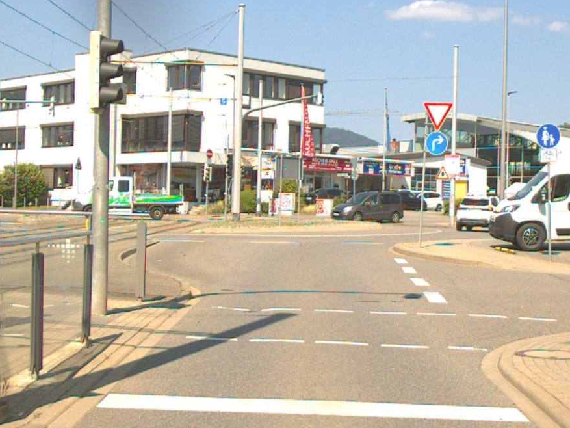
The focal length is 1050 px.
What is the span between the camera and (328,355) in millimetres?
10271

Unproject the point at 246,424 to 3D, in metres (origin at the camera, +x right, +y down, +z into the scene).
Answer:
(-0.26, 1.35, 7.07)

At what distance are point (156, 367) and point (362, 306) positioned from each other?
6103 mm

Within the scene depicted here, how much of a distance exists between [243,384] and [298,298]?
7.00 meters

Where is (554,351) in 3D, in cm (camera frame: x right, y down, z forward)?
(274, 134, 1061)

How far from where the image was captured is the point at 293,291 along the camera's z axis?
16730 millimetres

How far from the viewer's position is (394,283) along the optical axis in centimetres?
1873

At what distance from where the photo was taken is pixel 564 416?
744 cm

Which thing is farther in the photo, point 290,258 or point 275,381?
point 290,258

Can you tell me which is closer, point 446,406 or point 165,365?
point 446,406

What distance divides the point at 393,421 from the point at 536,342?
179 inches

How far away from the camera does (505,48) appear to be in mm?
33806

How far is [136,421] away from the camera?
7.12 m

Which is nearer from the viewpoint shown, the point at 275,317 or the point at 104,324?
the point at 104,324

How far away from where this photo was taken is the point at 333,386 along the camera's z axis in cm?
856

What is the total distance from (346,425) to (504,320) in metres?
7.25

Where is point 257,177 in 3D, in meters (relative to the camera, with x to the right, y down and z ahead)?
(-1.72, -2.25, 67.22)

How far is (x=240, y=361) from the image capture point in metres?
9.79

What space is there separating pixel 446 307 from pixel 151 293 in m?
4.24

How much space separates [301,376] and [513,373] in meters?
1.91

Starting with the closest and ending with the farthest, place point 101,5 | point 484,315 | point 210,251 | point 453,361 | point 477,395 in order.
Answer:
1. point 477,395
2. point 453,361
3. point 101,5
4. point 484,315
5. point 210,251

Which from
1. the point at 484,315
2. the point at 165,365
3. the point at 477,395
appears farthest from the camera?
the point at 484,315

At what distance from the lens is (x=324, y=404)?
7.83 m
